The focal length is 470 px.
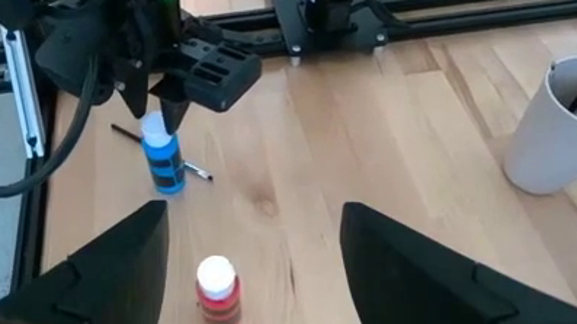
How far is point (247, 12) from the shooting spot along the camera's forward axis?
618 millimetres

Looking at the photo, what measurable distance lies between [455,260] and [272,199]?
40.9 cm

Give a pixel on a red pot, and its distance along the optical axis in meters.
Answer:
(215, 291), 0.334 meters

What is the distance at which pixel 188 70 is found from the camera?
0.322 m

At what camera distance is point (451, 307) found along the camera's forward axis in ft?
0.230

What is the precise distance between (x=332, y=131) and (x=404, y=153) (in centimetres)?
8.0

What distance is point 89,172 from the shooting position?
48.8cm

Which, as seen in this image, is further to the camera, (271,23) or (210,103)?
(271,23)

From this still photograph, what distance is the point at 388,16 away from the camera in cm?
62.3

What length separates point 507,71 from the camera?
0.609 meters

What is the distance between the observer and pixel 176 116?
1.247 feet

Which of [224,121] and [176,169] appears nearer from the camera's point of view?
[176,169]

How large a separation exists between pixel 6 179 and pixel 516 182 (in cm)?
143.8

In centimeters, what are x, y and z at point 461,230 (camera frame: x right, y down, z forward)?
(16.2, 6.5, 48.4)

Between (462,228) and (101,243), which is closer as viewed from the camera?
(101,243)

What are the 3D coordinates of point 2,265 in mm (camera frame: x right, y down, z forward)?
(-815, 297, 1247)

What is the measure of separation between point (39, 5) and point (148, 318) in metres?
0.227

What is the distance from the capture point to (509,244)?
48.0 cm
